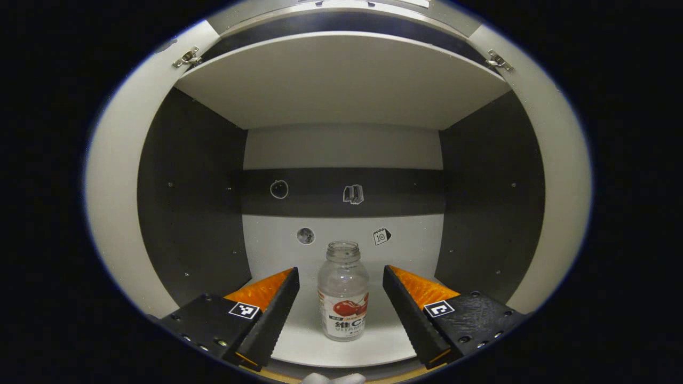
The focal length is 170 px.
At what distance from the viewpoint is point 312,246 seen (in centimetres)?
34.7

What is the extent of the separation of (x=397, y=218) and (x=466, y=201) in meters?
0.155

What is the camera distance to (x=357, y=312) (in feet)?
0.519

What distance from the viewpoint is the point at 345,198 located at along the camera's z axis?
1.141 feet

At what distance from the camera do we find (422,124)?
32.9cm

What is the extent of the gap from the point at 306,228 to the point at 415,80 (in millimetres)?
357

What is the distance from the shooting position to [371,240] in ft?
1.168

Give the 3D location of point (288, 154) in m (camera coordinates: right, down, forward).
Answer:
(-0.117, -0.095, 0.335)

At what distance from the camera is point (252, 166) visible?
331 mm

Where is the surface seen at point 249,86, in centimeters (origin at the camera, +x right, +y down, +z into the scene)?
(-13.6, -17.6, 16.9)

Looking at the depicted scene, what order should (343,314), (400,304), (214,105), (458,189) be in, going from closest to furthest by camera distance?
1. (400,304)
2. (343,314)
3. (214,105)
4. (458,189)

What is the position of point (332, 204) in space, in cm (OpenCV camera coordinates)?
(-2.5, 2.0, 34.6)

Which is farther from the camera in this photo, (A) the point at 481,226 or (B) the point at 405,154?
(B) the point at 405,154

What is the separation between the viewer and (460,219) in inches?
11.67

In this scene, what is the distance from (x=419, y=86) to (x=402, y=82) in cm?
2.9

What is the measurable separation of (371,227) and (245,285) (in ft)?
1.122

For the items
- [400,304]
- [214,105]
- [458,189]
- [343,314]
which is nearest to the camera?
[400,304]

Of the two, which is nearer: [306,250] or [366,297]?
[366,297]

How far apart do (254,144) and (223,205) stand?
16.3 centimetres

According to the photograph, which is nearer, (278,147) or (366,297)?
(366,297)

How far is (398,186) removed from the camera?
0.355 m

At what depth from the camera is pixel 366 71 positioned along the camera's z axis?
0.164m

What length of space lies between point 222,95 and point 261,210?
27.0 cm
